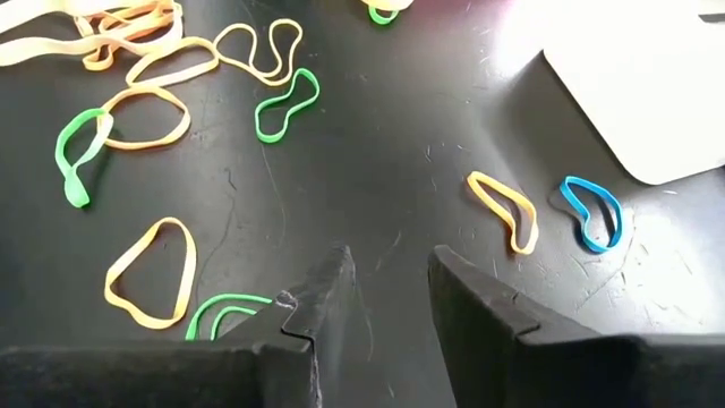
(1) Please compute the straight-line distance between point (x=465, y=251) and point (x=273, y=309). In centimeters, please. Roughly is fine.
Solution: 22 centimeters
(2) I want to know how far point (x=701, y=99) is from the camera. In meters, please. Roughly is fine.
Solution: 0.35 meters
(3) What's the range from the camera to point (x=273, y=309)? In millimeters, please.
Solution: 67 millimeters
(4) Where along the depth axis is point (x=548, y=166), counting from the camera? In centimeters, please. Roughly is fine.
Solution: 31 centimeters
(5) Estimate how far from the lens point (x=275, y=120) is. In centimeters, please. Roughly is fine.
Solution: 29 centimeters
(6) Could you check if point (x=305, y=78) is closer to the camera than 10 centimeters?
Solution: Nope
